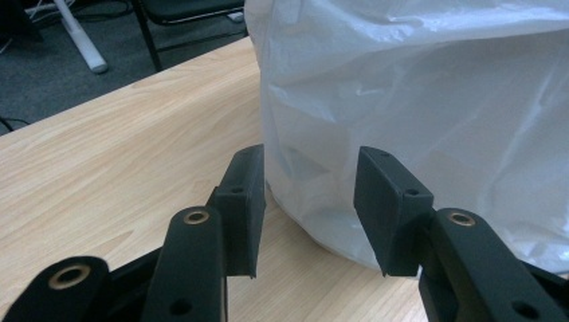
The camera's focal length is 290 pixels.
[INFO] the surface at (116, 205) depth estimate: 28.0 cm
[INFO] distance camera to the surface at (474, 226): 6.7 cm
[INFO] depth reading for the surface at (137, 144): 32.4 cm
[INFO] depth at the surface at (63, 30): 148.8 cm
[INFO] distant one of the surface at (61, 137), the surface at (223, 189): the surface at (61, 137)
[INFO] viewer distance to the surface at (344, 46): 8.7 cm
